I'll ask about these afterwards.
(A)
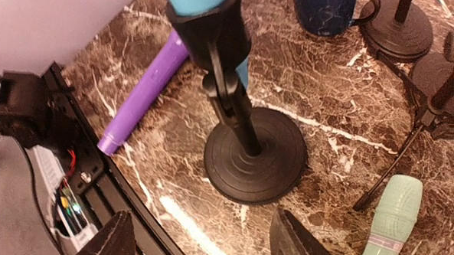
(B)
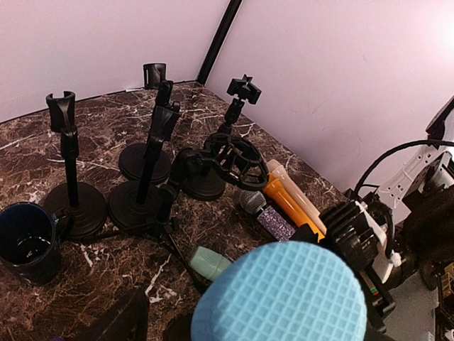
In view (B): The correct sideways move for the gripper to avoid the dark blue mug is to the right.
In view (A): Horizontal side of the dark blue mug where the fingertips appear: left
